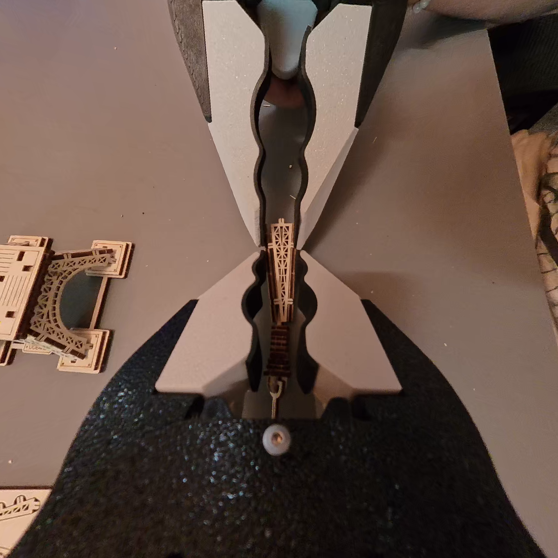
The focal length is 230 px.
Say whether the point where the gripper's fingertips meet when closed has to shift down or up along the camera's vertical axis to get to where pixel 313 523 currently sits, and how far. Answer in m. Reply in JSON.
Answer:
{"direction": "down", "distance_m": 0.056}

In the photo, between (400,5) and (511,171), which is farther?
(511,171)

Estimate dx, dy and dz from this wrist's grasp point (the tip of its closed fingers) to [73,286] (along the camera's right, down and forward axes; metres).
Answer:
(-0.137, 0.020, 0.003)

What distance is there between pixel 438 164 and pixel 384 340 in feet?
0.530

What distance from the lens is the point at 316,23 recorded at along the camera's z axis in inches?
4.24

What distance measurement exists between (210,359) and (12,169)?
0.784ft

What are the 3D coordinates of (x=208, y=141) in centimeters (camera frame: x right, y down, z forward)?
(-5.5, -10.7, 18.2)

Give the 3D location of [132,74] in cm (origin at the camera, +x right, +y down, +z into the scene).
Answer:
(-12.6, -17.5, 20.0)

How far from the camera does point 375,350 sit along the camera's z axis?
0.075 m

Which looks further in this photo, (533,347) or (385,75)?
(385,75)

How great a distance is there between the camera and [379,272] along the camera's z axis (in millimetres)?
153

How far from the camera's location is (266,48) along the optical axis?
0.097 meters

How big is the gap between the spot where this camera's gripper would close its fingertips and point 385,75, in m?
0.181

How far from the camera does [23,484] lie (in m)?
0.129

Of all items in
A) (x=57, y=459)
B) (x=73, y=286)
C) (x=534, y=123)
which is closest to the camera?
(x=57, y=459)

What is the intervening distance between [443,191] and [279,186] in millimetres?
117

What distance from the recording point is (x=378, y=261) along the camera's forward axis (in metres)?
0.155

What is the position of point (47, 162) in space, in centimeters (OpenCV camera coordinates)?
(-17.9, -9.0, 18.1)

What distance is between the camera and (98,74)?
0.201m

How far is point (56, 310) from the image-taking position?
0.128 m

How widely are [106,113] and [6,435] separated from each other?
23.3 cm

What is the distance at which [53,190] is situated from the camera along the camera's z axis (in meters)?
0.174

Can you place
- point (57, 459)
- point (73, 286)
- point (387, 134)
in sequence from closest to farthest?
point (57, 459) < point (73, 286) < point (387, 134)

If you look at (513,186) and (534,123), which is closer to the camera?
(513,186)

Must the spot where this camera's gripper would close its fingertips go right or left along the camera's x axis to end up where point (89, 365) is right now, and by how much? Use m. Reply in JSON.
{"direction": "left", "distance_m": 0.110}

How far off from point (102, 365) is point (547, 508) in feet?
0.833

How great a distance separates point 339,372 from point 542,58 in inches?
14.27
